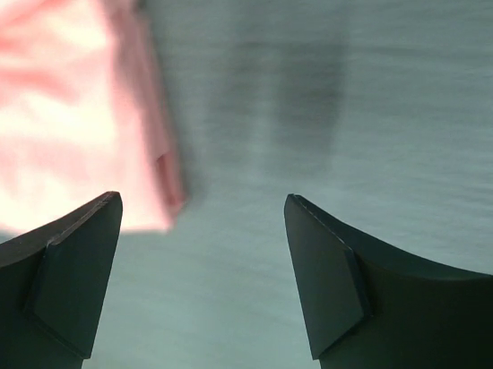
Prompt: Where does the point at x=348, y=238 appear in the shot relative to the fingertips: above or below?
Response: below

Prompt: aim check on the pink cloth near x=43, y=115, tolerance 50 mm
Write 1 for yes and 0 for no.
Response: 0

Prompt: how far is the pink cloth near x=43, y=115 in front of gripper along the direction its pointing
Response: 0.103 m

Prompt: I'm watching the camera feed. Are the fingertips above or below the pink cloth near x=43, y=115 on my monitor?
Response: below

